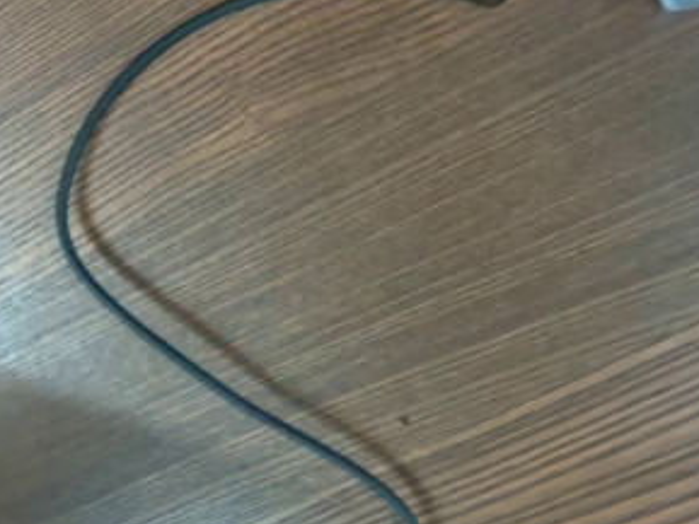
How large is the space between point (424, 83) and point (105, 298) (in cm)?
12.9

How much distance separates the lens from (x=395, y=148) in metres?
0.258

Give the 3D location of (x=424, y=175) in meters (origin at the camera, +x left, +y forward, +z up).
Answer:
(-0.024, 0.259, 0.028)

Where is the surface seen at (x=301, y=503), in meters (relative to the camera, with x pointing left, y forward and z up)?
(0.018, 0.286, -0.090)

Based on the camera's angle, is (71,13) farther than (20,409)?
No

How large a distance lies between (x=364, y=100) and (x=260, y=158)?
3.9 centimetres

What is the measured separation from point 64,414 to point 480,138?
0.583 ft

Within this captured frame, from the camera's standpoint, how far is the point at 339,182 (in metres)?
0.261

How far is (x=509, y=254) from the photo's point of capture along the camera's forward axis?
0.263 metres

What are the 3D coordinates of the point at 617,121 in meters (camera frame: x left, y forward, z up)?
(-0.083, 0.254, 0.043)

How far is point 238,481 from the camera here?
0.935ft

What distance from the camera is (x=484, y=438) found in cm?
27.7

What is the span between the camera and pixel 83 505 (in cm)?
29.0

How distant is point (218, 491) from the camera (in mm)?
286

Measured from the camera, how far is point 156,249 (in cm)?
26.8

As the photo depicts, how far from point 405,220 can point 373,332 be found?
0.131 feet

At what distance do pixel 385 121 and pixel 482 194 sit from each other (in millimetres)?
39

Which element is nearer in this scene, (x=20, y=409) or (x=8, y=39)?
(x=8, y=39)

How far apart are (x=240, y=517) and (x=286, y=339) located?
0.242 ft

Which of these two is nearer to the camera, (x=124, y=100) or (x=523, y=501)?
(x=124, y=100)

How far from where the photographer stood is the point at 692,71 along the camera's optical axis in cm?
25.0
